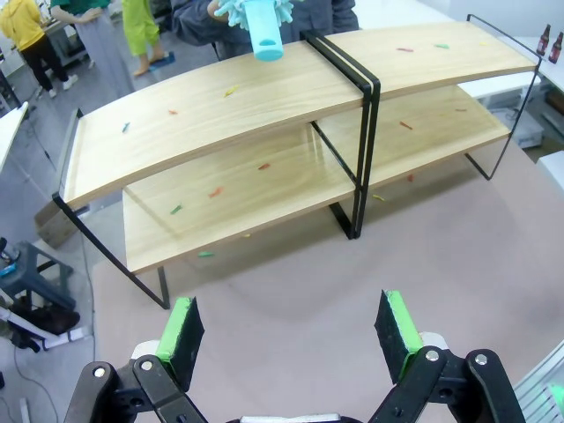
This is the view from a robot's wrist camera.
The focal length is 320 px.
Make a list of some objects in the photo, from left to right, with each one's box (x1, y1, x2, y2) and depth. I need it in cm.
- gray plastic stool: [0, 242, 76, 310]; 124.1 cm
- cardboard box: [34, 201, 77, 249]; 166.5 cm

